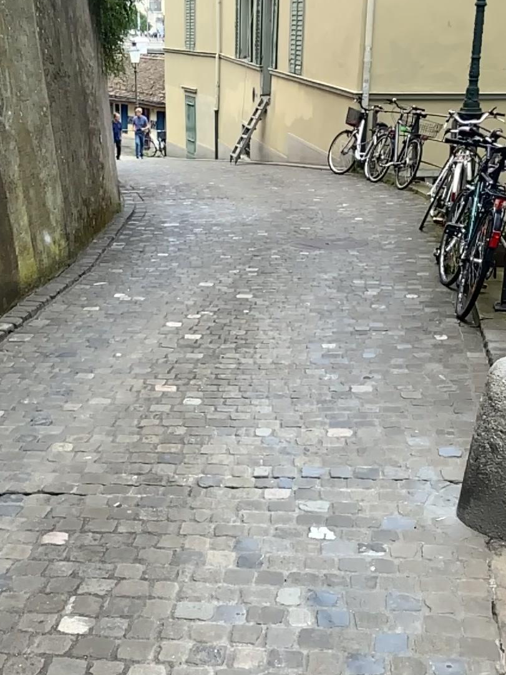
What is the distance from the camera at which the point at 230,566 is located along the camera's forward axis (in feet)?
9.82

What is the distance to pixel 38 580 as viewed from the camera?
9.53 ft

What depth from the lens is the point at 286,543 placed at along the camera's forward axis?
3140 millimetres

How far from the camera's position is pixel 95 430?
4124mm

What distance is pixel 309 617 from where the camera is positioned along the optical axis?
2.71 meters

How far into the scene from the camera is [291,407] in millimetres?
4372

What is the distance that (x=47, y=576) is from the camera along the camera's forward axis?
2.94 metres

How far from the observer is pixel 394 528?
3225mm

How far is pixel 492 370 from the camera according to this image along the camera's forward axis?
3218 mm
